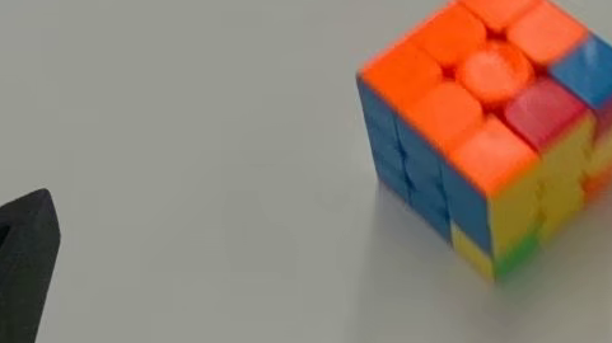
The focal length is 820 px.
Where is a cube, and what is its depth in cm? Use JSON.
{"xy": [498, 93], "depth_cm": 21.8}
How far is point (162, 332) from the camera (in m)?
0.275
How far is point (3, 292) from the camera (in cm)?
9.6
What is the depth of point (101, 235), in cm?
29.7
